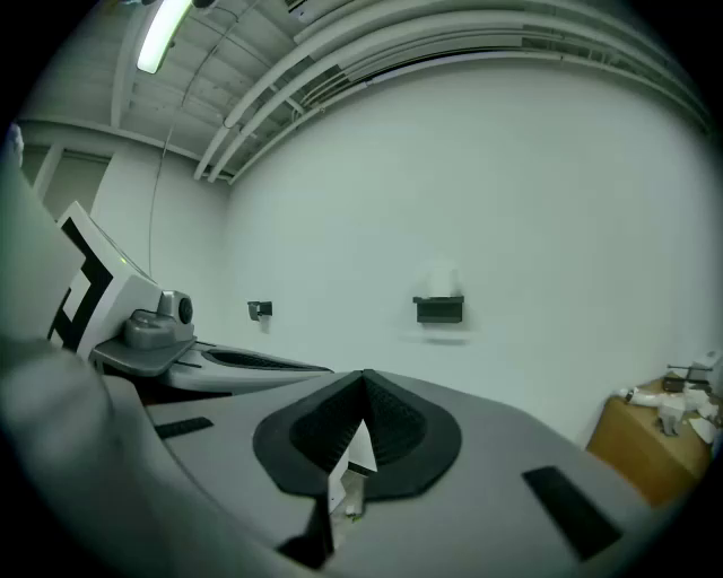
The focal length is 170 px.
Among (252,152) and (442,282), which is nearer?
(442,282)

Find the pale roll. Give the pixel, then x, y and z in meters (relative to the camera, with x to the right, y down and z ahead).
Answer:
[440,281], at (0.253, -0.018, 0.530)

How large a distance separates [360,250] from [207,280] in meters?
1.91

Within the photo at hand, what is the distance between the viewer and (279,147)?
1208 millimetres

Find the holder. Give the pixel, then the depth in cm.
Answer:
(440,308), 60.2 cm

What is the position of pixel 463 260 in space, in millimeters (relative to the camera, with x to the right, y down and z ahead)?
(375, -100, 574)

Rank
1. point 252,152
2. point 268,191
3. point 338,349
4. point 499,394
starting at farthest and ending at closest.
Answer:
point 252,152
point 268,191
point 338,349
point 499,394

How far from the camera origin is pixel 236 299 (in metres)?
1.41

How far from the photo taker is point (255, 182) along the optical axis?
4.447ft

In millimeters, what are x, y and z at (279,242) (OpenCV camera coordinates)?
(-568, -309, 1080)

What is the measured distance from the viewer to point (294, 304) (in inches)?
38.88

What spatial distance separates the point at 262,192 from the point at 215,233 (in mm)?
973

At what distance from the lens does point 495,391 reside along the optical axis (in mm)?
487

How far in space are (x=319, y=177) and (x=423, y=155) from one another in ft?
2.03

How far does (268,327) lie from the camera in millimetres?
1128

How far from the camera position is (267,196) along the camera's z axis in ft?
3.97

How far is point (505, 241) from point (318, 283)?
866 mm

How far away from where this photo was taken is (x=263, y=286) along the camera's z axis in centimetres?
116.3

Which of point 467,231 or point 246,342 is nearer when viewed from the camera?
point 467,231
